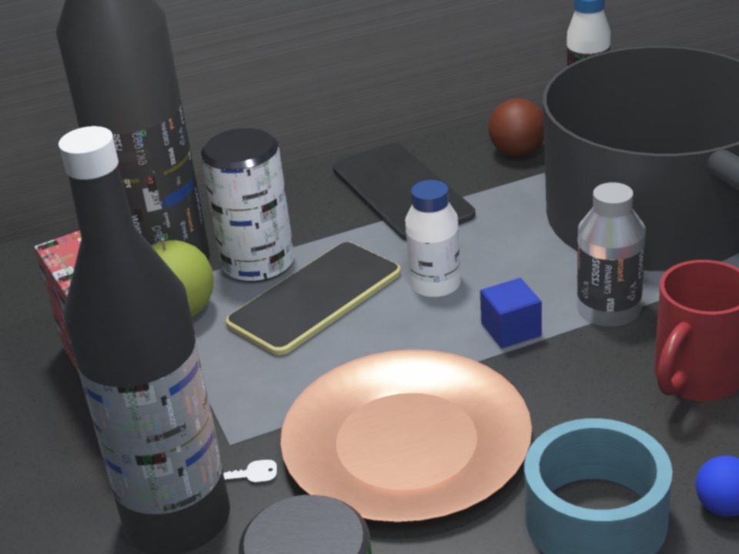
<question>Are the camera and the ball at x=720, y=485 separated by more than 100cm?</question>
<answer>No</answer>
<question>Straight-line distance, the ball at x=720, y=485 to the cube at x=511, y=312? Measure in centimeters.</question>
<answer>Roughly 23.0cm</answer>
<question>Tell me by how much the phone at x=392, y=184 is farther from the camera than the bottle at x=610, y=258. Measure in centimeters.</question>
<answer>Roughly 22.9cm</answer>
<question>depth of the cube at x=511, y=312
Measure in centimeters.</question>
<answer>Roughly 98.5cm</answer>
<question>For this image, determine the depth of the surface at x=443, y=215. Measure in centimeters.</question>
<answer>Roughly 102.9cm</answer>
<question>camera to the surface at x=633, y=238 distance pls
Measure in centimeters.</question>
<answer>Roughly 97.2cm</answer>
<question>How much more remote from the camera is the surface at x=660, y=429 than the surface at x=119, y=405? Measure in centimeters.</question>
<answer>Roughly 13.8cm</answer>
